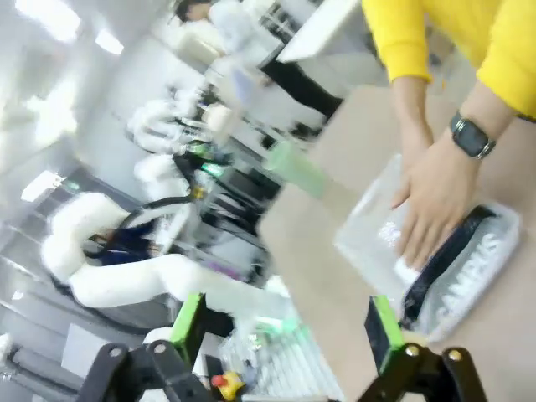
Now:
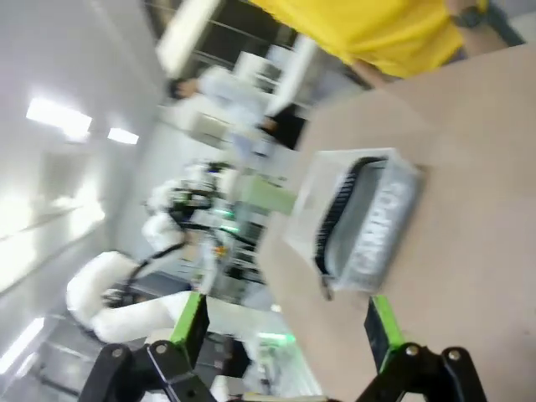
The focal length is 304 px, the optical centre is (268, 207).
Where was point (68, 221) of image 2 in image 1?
[36, 126]
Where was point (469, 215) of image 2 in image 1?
out of view
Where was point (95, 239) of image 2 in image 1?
[61, 150]
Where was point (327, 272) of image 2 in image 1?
[410, 319]
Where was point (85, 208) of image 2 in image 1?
[55, 114]
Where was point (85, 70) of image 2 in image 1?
out of view
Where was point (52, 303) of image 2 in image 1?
[7, 213]
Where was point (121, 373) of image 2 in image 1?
on the gripper
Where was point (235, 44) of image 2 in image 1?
out of view
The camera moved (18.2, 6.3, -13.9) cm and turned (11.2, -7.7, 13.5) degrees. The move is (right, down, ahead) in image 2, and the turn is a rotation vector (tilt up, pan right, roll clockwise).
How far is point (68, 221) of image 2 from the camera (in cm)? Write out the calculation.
Same point in image 1: (36, 126)
Lens distortion: too large to triangulate
Depth ≈ 296.8 cm
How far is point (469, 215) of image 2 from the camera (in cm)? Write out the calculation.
Same point in image 1: out of view, so can't triangulate
Depth ≈ 31.0 cm
